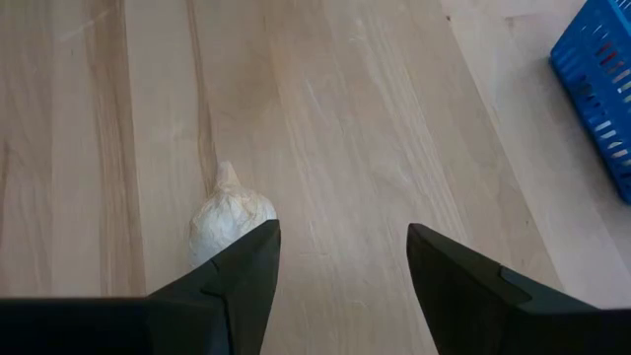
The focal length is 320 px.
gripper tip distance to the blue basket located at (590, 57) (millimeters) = 218
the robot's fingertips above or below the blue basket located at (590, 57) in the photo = below
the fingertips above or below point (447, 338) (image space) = above
